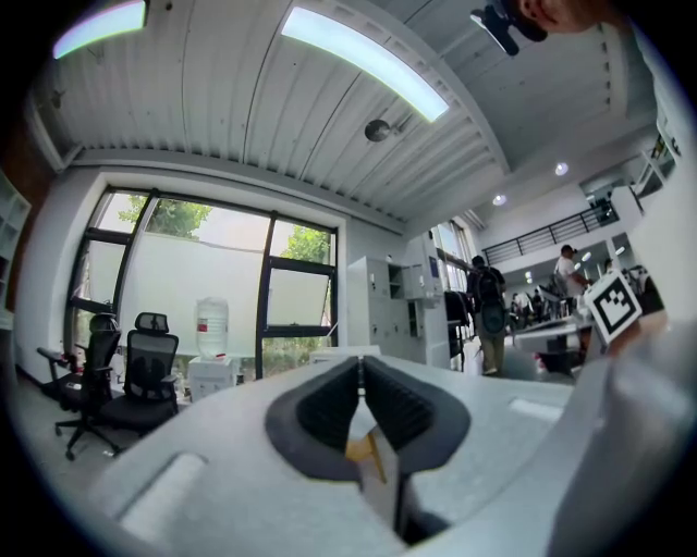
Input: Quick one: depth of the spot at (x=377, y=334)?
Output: approximately 1.53 m
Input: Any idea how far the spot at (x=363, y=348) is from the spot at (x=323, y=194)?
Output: approximately 1.88 m
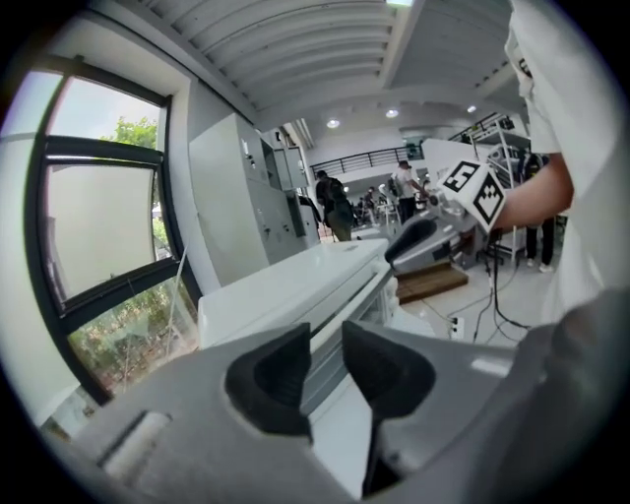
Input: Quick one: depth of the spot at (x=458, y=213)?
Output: approximately 0.15 m
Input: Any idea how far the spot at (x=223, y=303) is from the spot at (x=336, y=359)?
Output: approximately 0.24 m
